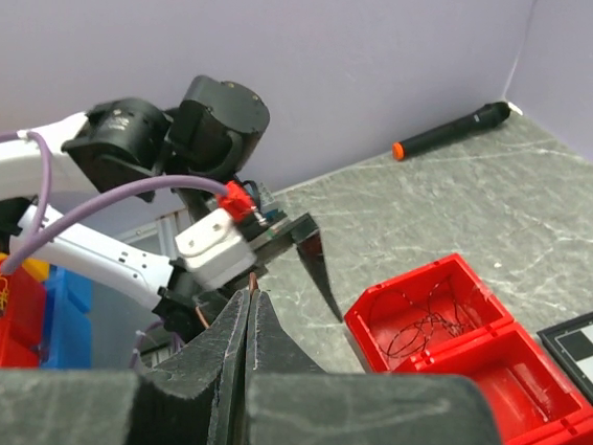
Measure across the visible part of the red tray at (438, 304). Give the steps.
Real size: about 18.3 cm
Opposite edges: (356, 339), (485, 287)
Size in the image = sqrt((485 - 356)^2 + (339 - 287)^2) = 139 px
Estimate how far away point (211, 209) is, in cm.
35.5
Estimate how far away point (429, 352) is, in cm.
49.6
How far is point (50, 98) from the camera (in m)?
0.631
